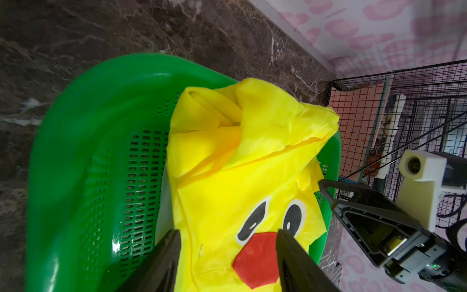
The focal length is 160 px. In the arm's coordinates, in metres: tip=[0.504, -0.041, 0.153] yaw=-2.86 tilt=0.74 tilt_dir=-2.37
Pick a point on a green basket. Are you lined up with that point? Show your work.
Green basket: pixel (72, 175)
Where the gripper would land if lowered straight down: (160, 177)
Error right in the picture ~ -0.066 m
Error up in the picture ~ 0.037 m
Picture right, in the arm's axes = (cos(yaw), sin(yaw)) = (cos(-2.86), sin(-2.86)) = (-0.961, -0.278)
Picture up, in the arm's axes = (-sin(yaw), cos(yaw)) = (0.278, -0.961)
Move = error right * picture right + error up * picture up = -0.066 * (-0.961, -0.278) + 0.037 * (0.278, -0.961) = (0.074, -0.017) m
Target = tip + move = (0.504, -0.041) + (0.074, -0.017) = (0.578, -0.058) m
Length of the move = sqrt(0.074**2 + (-0.017)**2) = 0.076 m
Lined up (within 0.02 m)? 0.076 >= 0.02, so no
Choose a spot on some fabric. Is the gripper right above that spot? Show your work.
Fabric: pixel (260, 192)
Where the gripper would land if lowered straight down: (160, 177)
Error right in the picture ~ 0.069 m
Error up in the picture ~ -0.004 m
Picture right, in the arm's axes = (cos(yaw), sin(yaw)) = (cos(-2.86), sin(-2.86)) = (-0.961, -0.278)
Picture up, in the arm's axes = (-sin(yaw), cos(yaw)) = (0.278, -0.961)
Move = error right * picture right + error up * picture up = 0.069 * (-0.961, -0.278) + (-0.004) * (0.278, -0.961) = (-0.067, -0.015) m
Target = tip + move = (0.504, -0.041) + (-0.067, -0.015) = (0.437, -0.056) m
Length of the move = sqrt((-0.067)**2 + (-0.015)**2) = 0.069 m
Lined up (within 0.02 m)? 0.069 >= 0.02, so no
